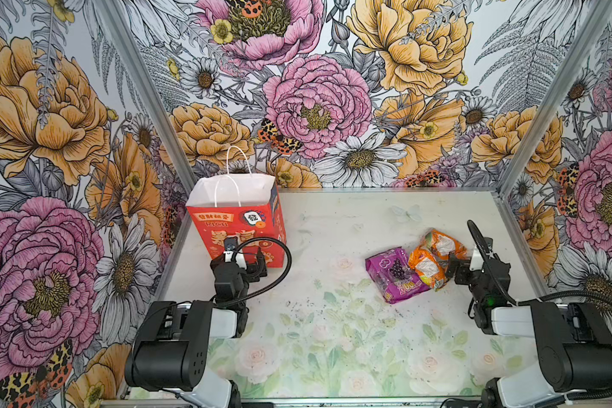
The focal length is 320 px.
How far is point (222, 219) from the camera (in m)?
0.846
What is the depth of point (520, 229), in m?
1.182
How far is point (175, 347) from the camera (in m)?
0.469
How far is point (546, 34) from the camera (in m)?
0.863
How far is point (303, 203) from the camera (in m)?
1.220
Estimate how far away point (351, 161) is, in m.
1.179
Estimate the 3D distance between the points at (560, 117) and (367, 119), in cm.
57.8
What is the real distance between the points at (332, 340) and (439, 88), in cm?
79.1
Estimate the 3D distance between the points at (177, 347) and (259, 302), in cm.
48.2
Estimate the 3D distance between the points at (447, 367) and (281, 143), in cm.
85.0
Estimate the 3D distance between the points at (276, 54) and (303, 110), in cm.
18.0
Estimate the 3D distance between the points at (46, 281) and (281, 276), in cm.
45.2
